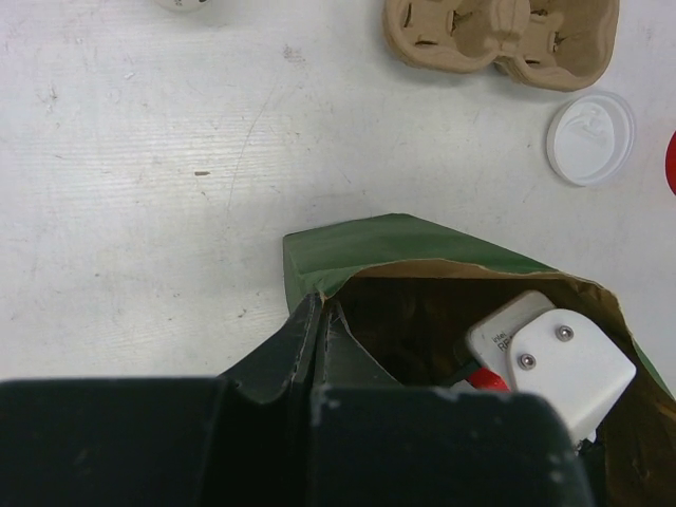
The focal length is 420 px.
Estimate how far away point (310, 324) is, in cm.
11.3
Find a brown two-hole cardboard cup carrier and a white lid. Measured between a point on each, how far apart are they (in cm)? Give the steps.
Brown two-hole cardboard cup carrier: at (555, 44), depth ≈ 39.7 cm
White lid: at (593, 132), depth ≈ 42.7 cm
Offset in the image plane ≈ 9.4 cm
Depth offset = 42.7 - 39.7 = 3.0 cm
Straight-line distance = √(offset in the image plane² + depth offset²) = √(9.4² + 3.0²) = 9.9 cm
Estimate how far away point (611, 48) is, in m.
0.365
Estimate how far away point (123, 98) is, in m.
0.335
